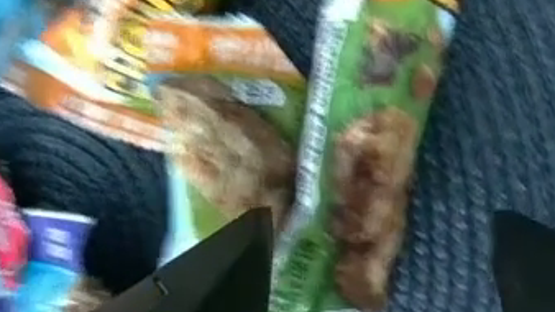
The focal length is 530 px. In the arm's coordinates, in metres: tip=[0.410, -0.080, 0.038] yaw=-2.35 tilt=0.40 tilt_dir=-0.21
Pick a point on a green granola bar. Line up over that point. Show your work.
Green granola bar: pixel (373, 150)
Spot straight below the gripper: (385, 228)
Error right in the picture ~ -0.002 m
Error up in the picture ~ 0.016 m
Picture right, in the arm's axes = (cos(yaw), sin(yaw)) = (cos(-2.35), sin(-2.35)) = (-0.703, -0.711)
Picture up, in the arm's axes = (-sin(yaw), cos(yaw)) = (0.711, -0.703)
Move = error right * picture right + error up * picture up = -0.002 * (-0.703, -0.711) + 0.016 * (0.711, -0.703) = (0.013, -0.010) m
Target = tip + move = (0.410, -0.080) + (0.013, -0.010) = (0.423, -0.090) m
Length of the move = sqrt(0.013**2 + (-0.010)**2) = 0.016 m
Lined up already (within 0.02 m)? 0.016 < 0.02, so yes
